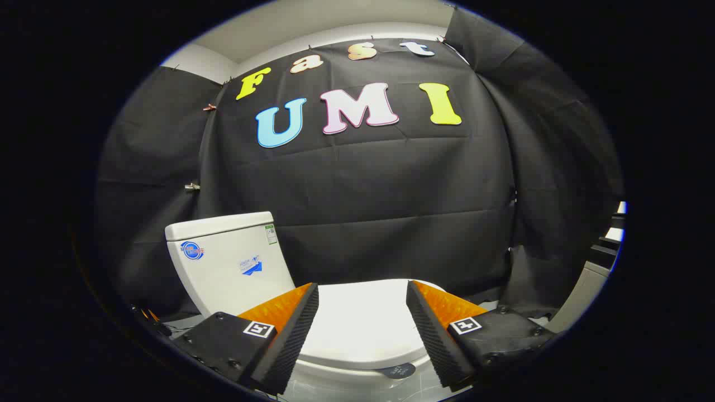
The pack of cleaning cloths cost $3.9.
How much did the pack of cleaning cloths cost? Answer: $3.9
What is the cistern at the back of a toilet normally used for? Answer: It stores the water that is released to flush the bowl.
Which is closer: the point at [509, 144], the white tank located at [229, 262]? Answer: the white tank located at [229, 262]
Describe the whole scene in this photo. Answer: A fisheye view shows a white toilet in front of a wall hung with black cloth, with colourful letters fixed to the cloth. Two gripper jaws with orange parts and black-and-white square markers reach in from the bottom of the view.
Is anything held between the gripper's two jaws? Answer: No, the jaws are open and aren't gripping anything.
